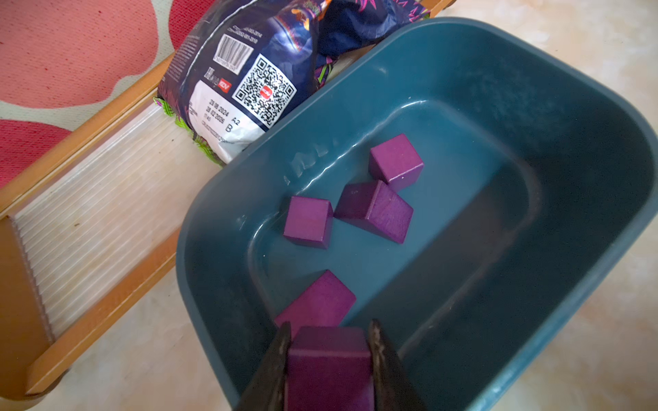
Guess how far point 384,272 is from the lens.
A) 36 cm B) 17 cm
B
What's the camera's distance to the storage bin at 499,89?
A) 8 cm B) 4 cm C) 16 cm
C
Out of point 218,249 and point 113,35, which is closer in?
A) point 113,35 B) point 218,249
B
is the camera less than 39 cm away from point 500,135
A) Yes B) No
A
What distance is there between point 577,390 and the storage bin at 499,89?
A) 18 cm B) 4 cm C) 9 cm
A
How far is point 452,71 from where the picture was taken?
A) 18 cm B) 36 cm
A
Give me the depth of point 90,197.
A) 11 cm B) 23 cm
B
